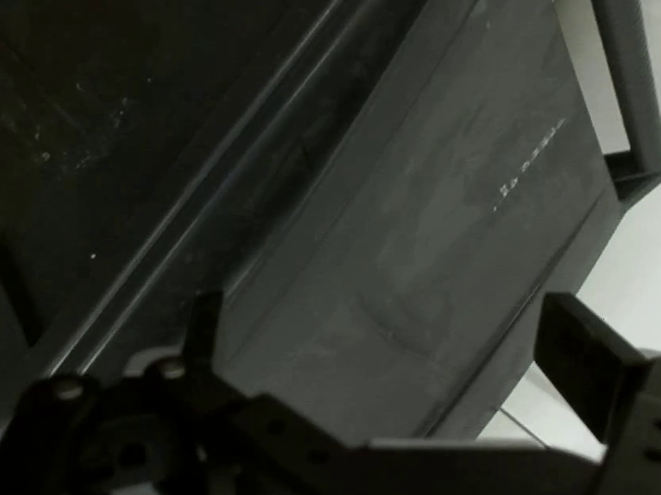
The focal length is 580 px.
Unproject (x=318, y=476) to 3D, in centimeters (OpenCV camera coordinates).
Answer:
(-0.2, 3.2, 8.0)

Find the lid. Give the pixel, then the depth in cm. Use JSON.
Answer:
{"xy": [433, 223], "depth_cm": 45.3}

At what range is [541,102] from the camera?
1.537 ft

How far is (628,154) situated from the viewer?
2.156 feet

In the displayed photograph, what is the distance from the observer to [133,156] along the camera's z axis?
1.512 ft

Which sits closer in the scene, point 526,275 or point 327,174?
point 327,174

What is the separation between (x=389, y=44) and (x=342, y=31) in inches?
1.33

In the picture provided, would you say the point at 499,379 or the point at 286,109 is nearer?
the point at 286,109

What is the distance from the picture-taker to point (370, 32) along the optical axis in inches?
13.46

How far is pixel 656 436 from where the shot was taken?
3.74 inches

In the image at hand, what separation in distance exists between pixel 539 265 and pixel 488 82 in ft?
0.910

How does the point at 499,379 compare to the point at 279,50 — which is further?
the point at 499,379

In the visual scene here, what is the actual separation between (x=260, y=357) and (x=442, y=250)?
18.4cm

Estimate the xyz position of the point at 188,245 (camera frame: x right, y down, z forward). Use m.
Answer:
(-0.083, -0.001, 0.333)

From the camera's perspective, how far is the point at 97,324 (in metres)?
0.335

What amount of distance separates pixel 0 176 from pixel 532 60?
54.5 cm

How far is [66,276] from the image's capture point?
1.498 ft

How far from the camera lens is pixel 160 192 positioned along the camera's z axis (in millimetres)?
347
